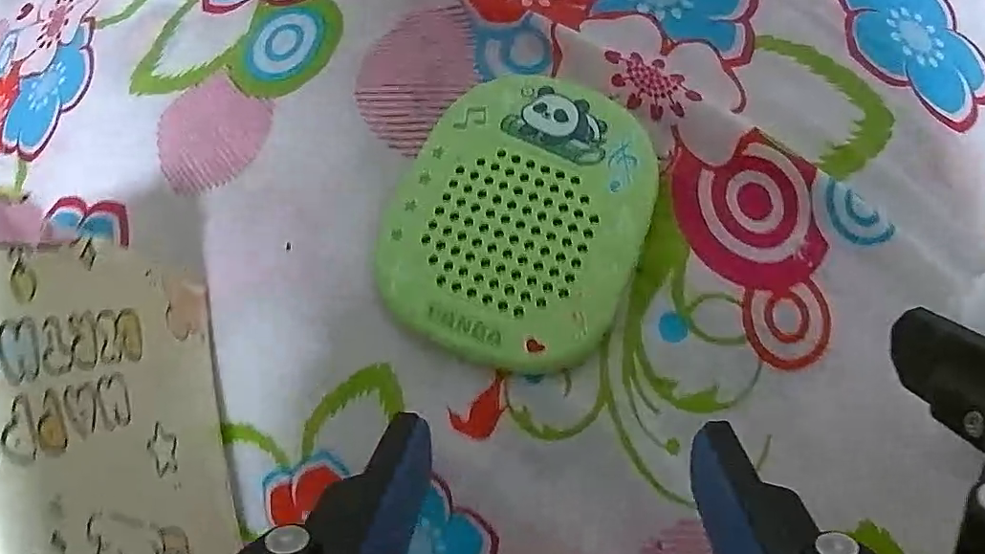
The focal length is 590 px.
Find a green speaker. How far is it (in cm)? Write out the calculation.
Location: (514, 227)
Edges: (407, 174), (633, 267)
Span in pixels = √((633 - 407)² + (267 - 174)²) = 244 px
True span ≈ 7.4 cm
Depth = focal length · true span / span in pixels = 590 · 7.4 / 244 = 17.9 cm
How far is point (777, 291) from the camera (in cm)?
17.2
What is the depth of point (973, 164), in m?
0.186
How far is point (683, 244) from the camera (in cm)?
17.6
